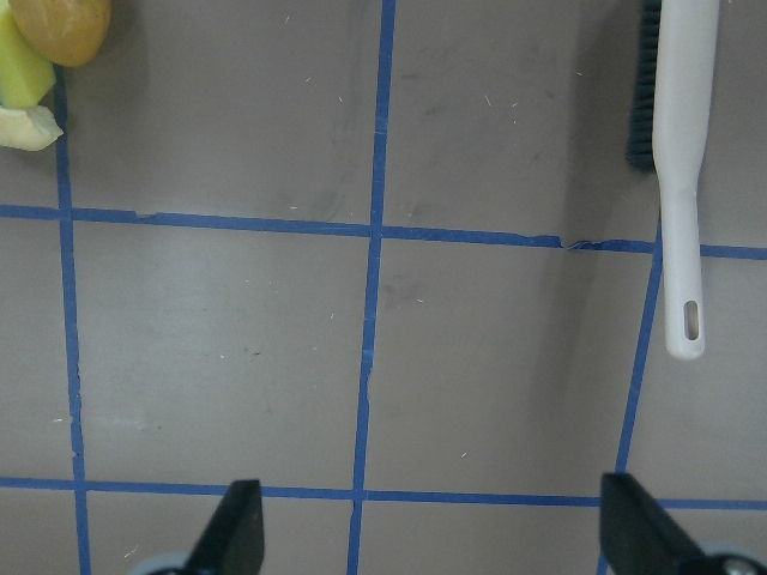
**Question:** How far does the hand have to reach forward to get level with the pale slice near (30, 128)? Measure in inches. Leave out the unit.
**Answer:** 9.8

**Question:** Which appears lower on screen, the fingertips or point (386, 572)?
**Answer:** Point (386, 572)

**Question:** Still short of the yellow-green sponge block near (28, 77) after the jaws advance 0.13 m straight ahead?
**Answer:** Yes

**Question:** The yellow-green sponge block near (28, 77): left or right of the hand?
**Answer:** left

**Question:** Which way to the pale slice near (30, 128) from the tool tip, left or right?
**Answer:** left

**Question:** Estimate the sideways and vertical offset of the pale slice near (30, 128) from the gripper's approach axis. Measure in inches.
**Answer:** left by 10.6; up by 5.8

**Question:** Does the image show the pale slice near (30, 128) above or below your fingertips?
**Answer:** Above

